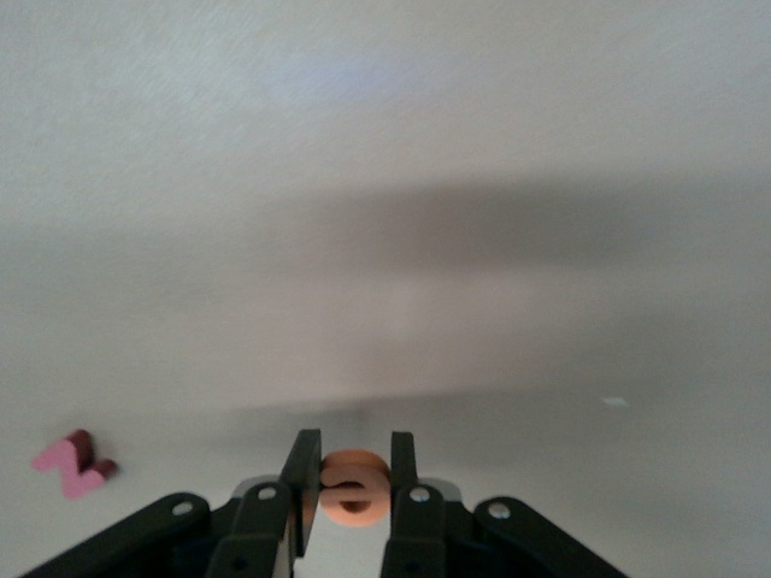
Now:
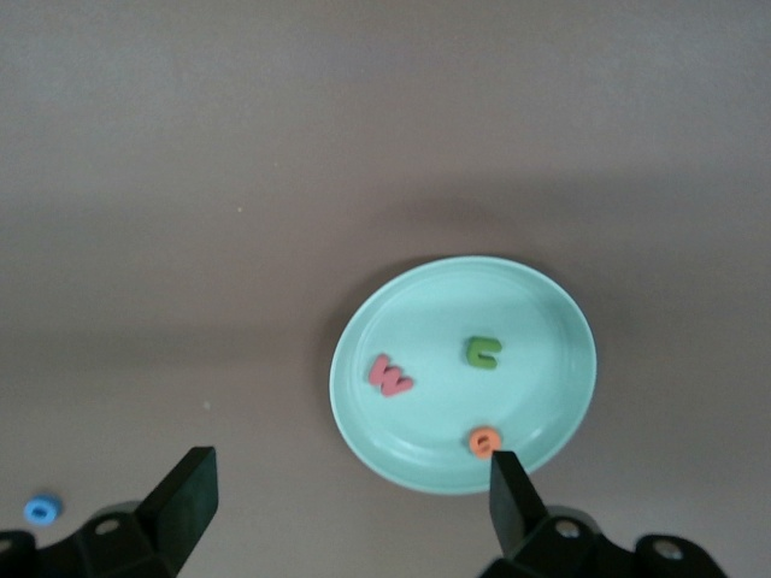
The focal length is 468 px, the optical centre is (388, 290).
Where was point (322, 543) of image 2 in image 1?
out of view
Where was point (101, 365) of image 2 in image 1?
[419, 316]
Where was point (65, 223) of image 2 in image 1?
out of view
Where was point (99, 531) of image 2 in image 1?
on the gripper
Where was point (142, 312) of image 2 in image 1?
[528, 193]
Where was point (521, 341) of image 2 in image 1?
out of view
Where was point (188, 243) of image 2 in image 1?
[668, 17]
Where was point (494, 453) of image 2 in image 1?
on the gripper
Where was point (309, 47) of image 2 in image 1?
out of view
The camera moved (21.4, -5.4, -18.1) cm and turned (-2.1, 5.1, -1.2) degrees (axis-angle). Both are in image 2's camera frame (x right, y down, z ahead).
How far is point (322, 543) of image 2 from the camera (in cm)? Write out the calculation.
Same point in image 1: out of view, so can't triangulate
Depth ≈ 42.2 cm
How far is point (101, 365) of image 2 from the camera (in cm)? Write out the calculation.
Same point in image 1: (419, 316)
Lens distortion: small
With the camera's turn undone = (419, 316) rotated by (2.1, -5.1, 1.2) degrees = (377, 299)
Disparity in x = 377 - 101 = 276 px
Pixels from centre = 377 - 388 = -11 px
Depth = (focal length · move right - pixels from centre · move ahead) / disparity = (468 · 21.4 - (-11) · (-18.1)) / 276 = (10015.2 - 199.1) / 276 = 9816.1 / 276 = 35.6 cm
